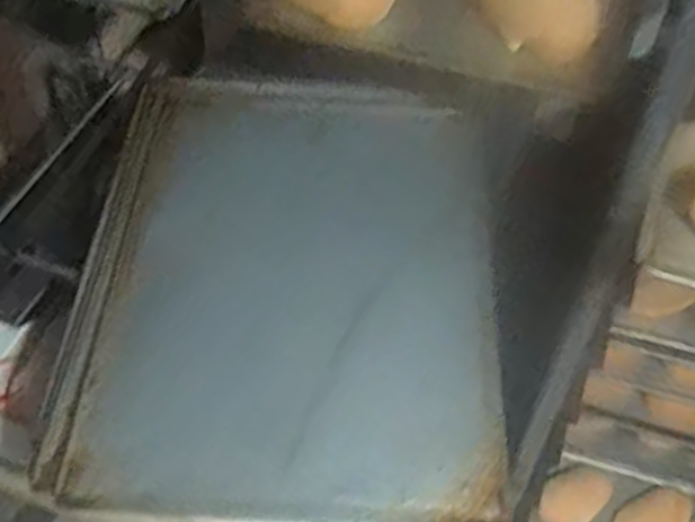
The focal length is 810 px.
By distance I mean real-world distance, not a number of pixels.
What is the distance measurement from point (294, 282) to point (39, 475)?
26.5 centimetres

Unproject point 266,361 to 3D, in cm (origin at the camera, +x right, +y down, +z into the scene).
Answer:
(-6.7, 8.4, 67.2)

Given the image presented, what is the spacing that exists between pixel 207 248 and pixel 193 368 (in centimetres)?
12.6

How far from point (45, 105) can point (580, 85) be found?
81.5 cm

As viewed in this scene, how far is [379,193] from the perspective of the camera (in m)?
0.79

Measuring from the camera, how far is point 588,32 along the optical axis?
2.213 feet

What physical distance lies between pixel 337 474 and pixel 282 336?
13.9 centimetres

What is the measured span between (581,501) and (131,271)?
91.6 centimetres

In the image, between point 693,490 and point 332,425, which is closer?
point 332,425

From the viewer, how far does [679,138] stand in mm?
714

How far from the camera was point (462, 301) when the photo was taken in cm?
70.2

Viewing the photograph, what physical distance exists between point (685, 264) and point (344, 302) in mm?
280

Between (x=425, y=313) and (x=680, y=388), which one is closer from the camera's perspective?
(x=425, y=313)

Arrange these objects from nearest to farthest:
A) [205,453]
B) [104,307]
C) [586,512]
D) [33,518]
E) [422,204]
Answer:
[205,453]
[104,307]
[422,204]
[586,512]
[33,518]

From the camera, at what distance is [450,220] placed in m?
0.77

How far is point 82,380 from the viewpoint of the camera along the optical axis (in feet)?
2.11

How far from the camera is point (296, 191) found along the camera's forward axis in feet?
2.61

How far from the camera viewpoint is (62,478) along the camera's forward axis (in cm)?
58.8

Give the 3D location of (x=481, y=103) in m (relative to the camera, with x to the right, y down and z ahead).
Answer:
(0.145, -0.169, 0.887)

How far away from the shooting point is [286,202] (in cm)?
78.6

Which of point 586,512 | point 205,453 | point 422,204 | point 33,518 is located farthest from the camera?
point 33,518

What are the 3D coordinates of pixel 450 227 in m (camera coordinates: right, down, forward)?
(0.096, -0.031, 0.759)

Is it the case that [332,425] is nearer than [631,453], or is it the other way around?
[332,425]
